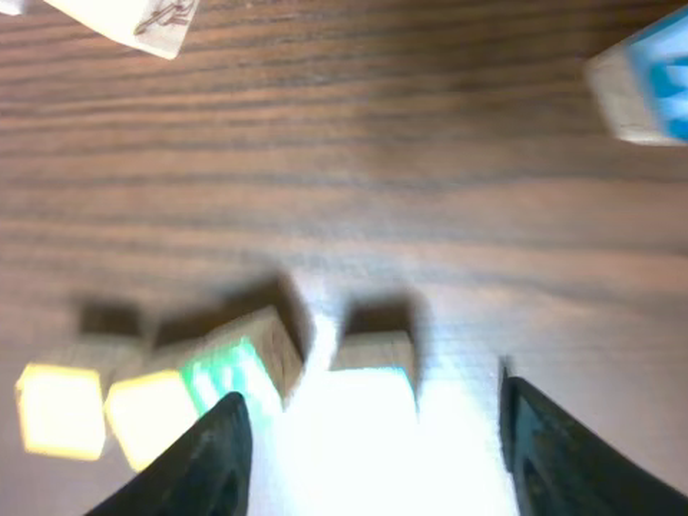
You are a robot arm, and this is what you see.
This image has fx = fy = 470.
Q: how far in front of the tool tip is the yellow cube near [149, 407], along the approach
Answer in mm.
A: 53 mm.
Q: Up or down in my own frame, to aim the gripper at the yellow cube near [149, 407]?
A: Down.
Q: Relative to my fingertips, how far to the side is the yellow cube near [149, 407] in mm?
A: 75 mm to the left.
